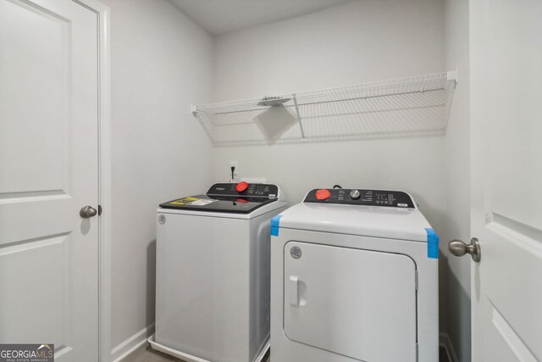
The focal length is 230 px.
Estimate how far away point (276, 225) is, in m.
1.249
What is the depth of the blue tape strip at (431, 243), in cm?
96.6
